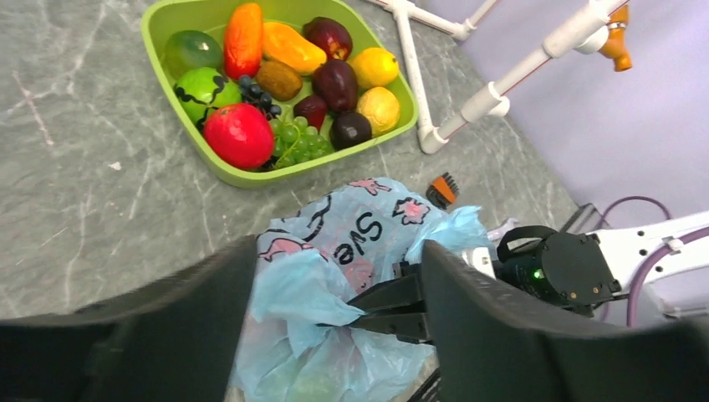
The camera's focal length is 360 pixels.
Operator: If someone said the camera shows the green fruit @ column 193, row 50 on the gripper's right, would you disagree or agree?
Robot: Disagree.
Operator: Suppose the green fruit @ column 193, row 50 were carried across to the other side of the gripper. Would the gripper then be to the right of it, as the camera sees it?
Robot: No.
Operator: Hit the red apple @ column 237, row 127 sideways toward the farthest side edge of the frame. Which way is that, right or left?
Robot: Right.
